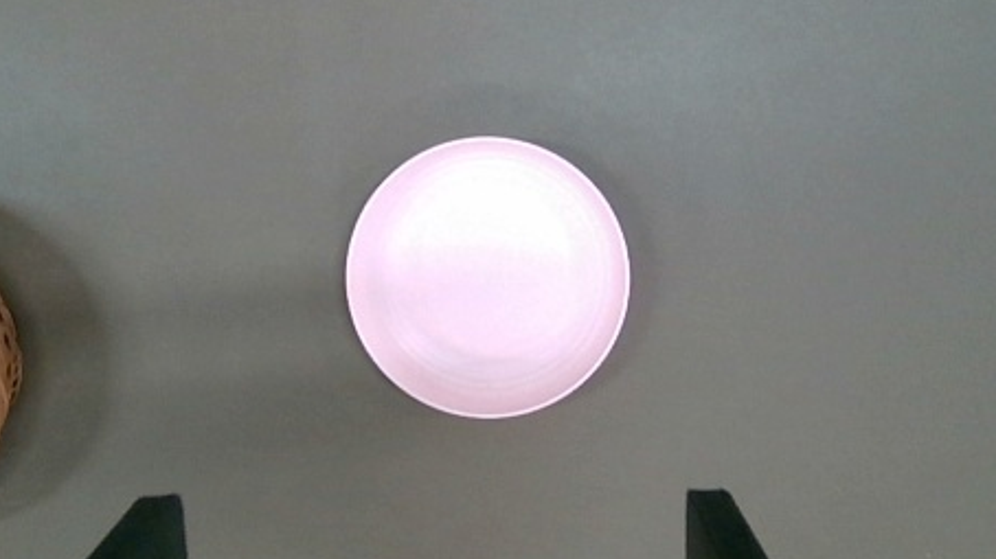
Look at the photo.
Question: How far forward along the approach axis does the pink plate at (488,277) sit relative to the gripper's fingertips (metres)?
Answer: 0.441

Question: hmm, the pink plate at (488,277)... left of my hand or right?
Answer: right

